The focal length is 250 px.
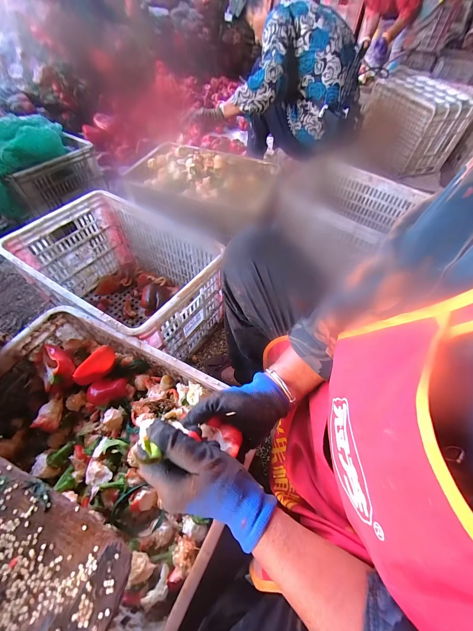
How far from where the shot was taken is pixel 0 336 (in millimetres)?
496

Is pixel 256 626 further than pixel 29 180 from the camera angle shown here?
No

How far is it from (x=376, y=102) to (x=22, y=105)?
1.905 m

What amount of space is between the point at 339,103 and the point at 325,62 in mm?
141

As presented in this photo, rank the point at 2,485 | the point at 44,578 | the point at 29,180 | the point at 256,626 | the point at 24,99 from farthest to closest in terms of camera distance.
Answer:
the point at 24,99 → the point at 29,180 → the point at 2,485 → the point at 44,578 → the point at 256,626

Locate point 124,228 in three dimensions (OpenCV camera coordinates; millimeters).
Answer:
(-395, -292, 912)

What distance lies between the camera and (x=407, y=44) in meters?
1.938

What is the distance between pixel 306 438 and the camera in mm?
329

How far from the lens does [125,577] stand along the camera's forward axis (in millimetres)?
239

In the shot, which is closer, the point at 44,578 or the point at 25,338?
the point at 44,578

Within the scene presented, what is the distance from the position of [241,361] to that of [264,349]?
107 mm

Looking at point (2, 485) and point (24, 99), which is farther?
point (24, 99)

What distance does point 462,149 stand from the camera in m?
1.606

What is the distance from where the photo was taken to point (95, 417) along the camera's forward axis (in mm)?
513

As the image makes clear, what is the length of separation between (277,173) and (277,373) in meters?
0.958

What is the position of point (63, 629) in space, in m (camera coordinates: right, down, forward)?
(-0.171, 0.313, 0.216)

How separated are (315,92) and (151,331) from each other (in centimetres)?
110.3

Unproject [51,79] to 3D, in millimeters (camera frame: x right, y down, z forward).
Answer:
(-980, -1223, 1457)

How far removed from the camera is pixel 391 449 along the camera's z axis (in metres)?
0.156

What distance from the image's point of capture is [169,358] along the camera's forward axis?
18.94 inches

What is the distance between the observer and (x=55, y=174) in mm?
1016

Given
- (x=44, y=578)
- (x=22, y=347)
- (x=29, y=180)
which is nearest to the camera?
(x=44, y=578)

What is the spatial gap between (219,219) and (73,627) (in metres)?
1.113
